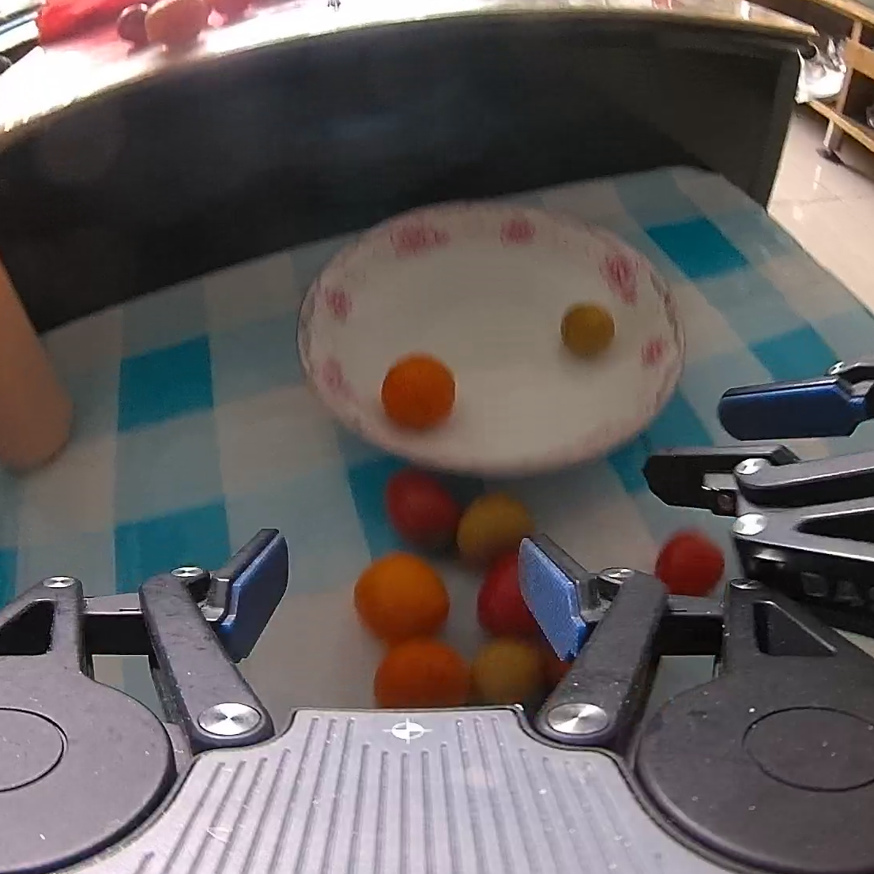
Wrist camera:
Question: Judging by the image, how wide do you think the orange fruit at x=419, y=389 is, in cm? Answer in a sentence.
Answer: The width across the orange fruit at x=419, y=389 works out to 3.1 cm.

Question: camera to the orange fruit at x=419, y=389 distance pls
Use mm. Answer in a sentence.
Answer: The distance between the lens and the orange fruit at x=419, y=389 is 247 mm.

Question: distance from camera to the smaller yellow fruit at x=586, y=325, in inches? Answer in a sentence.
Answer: The distance from the camera to the smaller yellow fruit at x=586, y=325 is 10.6 in.

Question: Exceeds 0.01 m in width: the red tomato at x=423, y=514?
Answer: yes

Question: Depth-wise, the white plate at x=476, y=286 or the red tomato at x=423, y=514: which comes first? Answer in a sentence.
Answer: The nearer to the camera, of the white plate at x=476, y=286 and the red tomato at x=423, y=514, is the red tomato.

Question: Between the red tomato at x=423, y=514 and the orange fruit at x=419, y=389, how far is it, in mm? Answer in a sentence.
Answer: Going straight from the orange fruit at x=419, y=389 to the red tomato at x=423, y=514 covers 55 mm.

